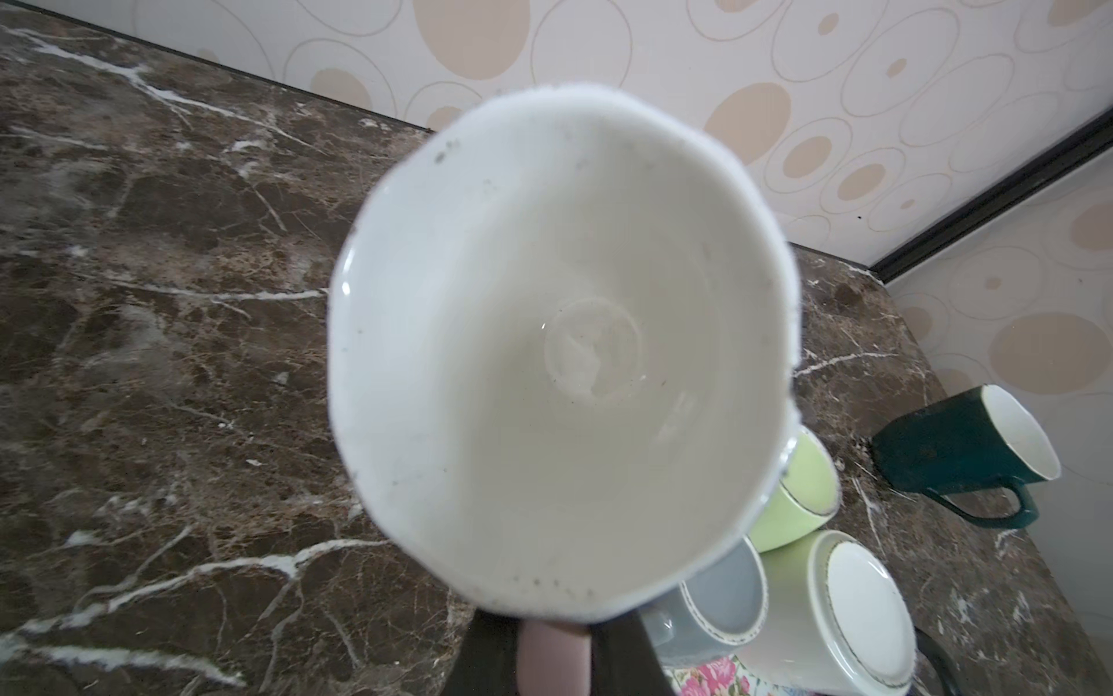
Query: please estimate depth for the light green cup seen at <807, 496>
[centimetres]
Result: 22.2
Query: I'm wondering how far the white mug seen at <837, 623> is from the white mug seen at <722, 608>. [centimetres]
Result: 9.9
